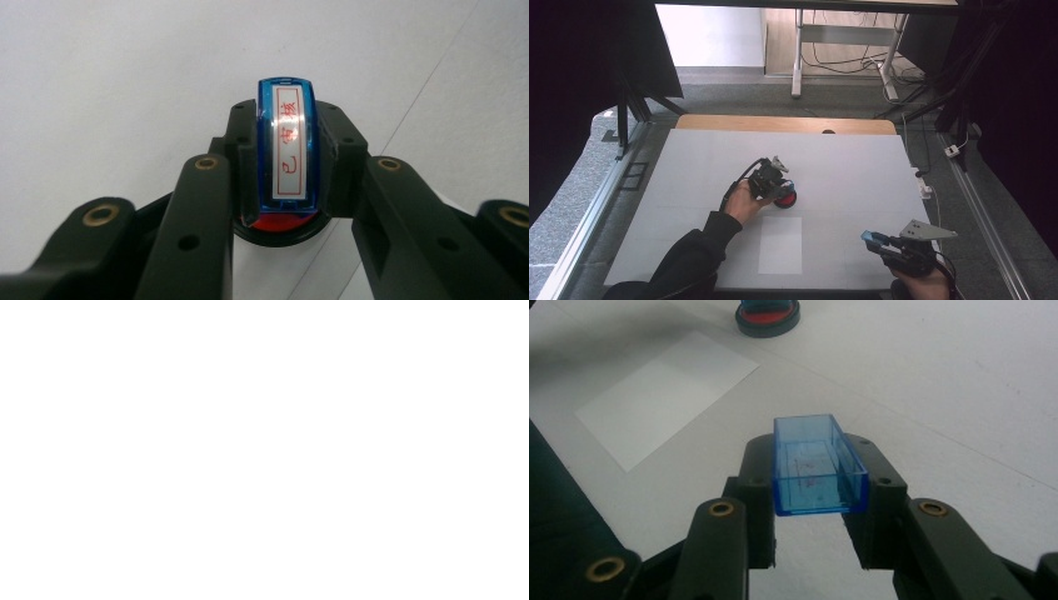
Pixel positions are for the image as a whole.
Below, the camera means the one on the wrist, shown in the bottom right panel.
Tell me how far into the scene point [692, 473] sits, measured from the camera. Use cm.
22.5 centimeters.
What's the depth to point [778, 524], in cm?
19.6 centimeters.
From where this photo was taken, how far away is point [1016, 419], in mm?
224 millimeters.
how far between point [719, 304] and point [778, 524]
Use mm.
285 millimeters.
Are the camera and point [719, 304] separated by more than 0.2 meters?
Yes.
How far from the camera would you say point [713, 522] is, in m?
0.067 meters.
